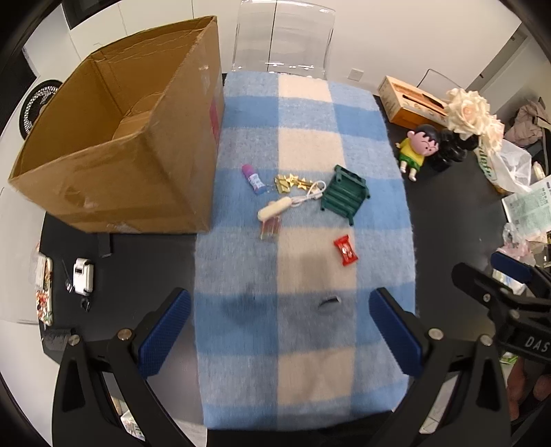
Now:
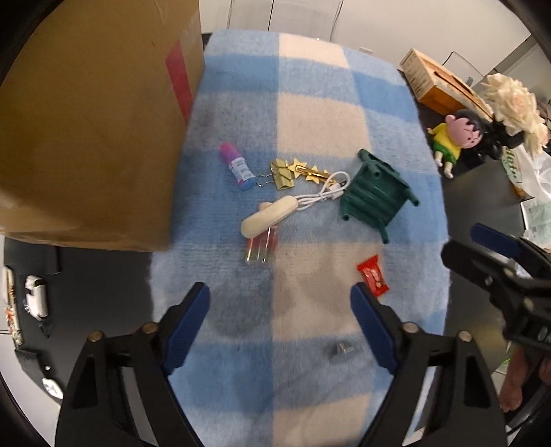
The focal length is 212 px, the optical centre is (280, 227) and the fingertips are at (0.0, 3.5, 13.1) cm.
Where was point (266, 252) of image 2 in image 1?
[273, 233]
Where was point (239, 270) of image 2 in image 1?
[255, 244]
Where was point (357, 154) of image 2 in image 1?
[333, 168]
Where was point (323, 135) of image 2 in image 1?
[310, 156]
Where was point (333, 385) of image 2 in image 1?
[323, 334]
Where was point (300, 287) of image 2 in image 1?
[295, 255]
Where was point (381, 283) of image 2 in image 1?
[352, 254]
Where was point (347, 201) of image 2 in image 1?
[326, 200]
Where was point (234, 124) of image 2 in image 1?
[249, 151]
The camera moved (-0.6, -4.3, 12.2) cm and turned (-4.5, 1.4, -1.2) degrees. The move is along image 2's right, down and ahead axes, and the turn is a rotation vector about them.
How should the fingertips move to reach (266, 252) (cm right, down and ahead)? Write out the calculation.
In image 1: (273, 233)
Lens distortion: small
Without the rotation = (273, 233) rotated by (4.5, -1.4, 1.2) degrees = (268, 216)
Parallax in y = 216 - 252 = -36 px
Pixels from centre = 216 - 227 = -11 px
Depth = (focal length × move down - pixels from centre × move ahead) / parallax = (212 × (-4.3) - (-11) × 12.2) / (-36) = (-911.6 - (-134.2)) / (-36) = -777.4 / (-36) = 21.6 cm
Right of the camera = (x - centre x) × depth / focal length = (266 - 280) × 21.6 / 212 = -1.4 cm
Down from the camera = (y - centre y) × depth / focal length = (252 - 227) × 21.6 / 212 = 2.5 cm
From the fingertips = (right, down, depth) - fingertips = (-1.4, 2.5, 21.6) - (0.0, 3.5, 13.1) = (-1.4, -1.0, 8.5) cm
Between the fingers? no
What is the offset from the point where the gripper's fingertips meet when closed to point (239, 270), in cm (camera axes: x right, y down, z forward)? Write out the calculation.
In image 1: (255, 244)
Lens distortion: small
Without the rotation = (255, 244) rotated by (4.5, -1.4, 1.2) degrees = (250, 227)
Parallax in y = 227 - 270 = -43 px
Pixels from centre = 227 - 227 = 0 px
Depth = (focal length × move down - pixels from centre × move ahead) / parallax = (212 × (-4.3) - 0 × 12.2) / (-43) = (-911.6 - 0) / (-43) = -911.6 / (-43) = 21.2 cm
Right of the camera = (x - centre x) × depth / focal length = (239 - 280) × 21.2 / 212 = -4.1 cm
Down from the camera = (y - centre y) × depth / focal length = (270 - 227) × 21.2 / 212 = 4.3 cm
From the fingertips = (right, down, depth) - fingertips = (-4.1, 4.3, 21.2) - (0.0, 3.5, 13.1) = (-4.1, 0.8, 8.1) cm
Between the fingers? no
